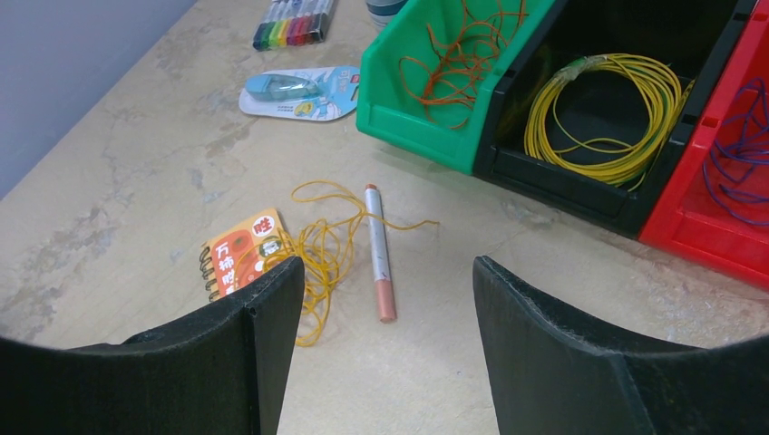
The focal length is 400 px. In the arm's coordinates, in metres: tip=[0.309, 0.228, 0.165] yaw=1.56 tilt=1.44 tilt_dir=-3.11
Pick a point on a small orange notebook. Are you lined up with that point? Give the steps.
Small orange notebook: pixel (233, 254)
Spot straight below the gripper: (452, 354)
Error right in the picture ≈ -0.190 m
Error up in the picture ≈ 0.097 m
Picture right, in the arm's axes = (cos(yaw), sin(yaw)) = (cos(1.56), sin(1.56)) = (0.011, 1.000)
Picture up, in the arm's axes = (-sin(yaw), cos(yaw)) = (-1.000, 0.011)
Move = error right × picture right + error up × picture up = -0.190 × (0.011, 1.000) + 0.097 × (-1.000, 0.011) = (-0.099, -0.189) m
New position = tip + move = (0.309, 0.228) + (-0.099, -0.189) = (0.210, 0.039) m
Length of the move = √((-0.099)² + (-0.189)²) = 0.213 m
Lined up (within 0.02 m)? 0.213 ≥ 0.02, so no
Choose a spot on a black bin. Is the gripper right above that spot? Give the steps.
Black bin: pixel (682, 32)
Spot straight below the gripper: (452, 354)
Error right in the picture ≈ 0.201 m
Error up in the picture ≈ 0.212 m
Picture right, in the arm's axes = (cos(yaw), sin(yaw)) = (cos(1.56), sin(1.56)) = (0.011, 1.000)
Picture up, in the arm's axes = (-sin(yaw), cos(yaw)) = (-1.000, 0.011)
Move = error right × picture right + error up × picture up = 0.201 × (0.011, 1.000) + 0.212 × (-1.000, 0.011) = (-0.210, 0.203) m
New position = tip + move = (0.309, 0.228) + (-0.210, 0.203) = (0.099, 0.431) m
Length of the move = √((-0.210)² + 0.203²) = 0.292 m
Lined up (within 0.02 m)? 0.292 ≥ 0.02, so no
